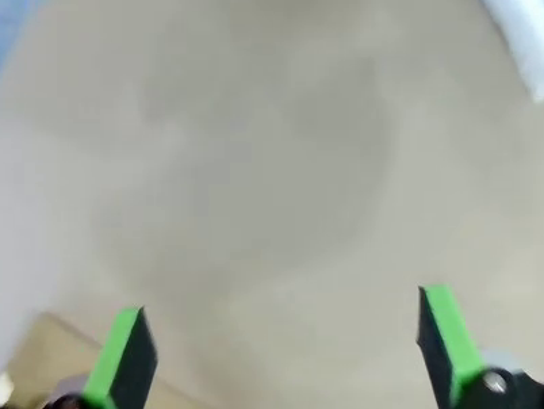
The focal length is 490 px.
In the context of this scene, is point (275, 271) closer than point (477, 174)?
No

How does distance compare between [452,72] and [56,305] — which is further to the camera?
[56,305]

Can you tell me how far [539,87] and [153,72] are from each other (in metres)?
0.276

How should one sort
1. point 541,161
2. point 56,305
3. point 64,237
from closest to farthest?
1. point 541,161
2. point 64,237
3. point 56,305

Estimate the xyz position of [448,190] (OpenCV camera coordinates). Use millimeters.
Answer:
(136, -10, 363)

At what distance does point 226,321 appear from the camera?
41.5 centimetres

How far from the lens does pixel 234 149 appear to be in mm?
356

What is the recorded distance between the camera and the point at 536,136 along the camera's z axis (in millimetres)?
344

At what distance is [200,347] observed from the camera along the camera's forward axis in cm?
42.7

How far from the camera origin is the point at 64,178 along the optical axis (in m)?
0.368

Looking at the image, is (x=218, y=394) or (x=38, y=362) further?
(x=218, y=394)

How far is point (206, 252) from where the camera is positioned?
0.389 m

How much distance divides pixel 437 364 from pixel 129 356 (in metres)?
0.082

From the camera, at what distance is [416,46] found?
12.71 inches

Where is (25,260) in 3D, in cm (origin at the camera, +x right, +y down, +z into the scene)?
(-22.0, 5.3, 40.0)

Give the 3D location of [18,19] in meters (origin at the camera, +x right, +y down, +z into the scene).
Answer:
(-0.714, -0.505, 1.181)

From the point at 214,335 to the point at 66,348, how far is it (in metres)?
0.135

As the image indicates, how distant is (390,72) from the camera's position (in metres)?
0.330

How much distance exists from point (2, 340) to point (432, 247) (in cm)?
42.2

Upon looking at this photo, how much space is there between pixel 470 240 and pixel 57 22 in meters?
0.364

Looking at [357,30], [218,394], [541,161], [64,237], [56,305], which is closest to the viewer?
[357,30]

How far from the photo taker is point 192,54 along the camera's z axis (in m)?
0.330

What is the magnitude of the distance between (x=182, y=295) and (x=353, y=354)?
16.1 centimetres
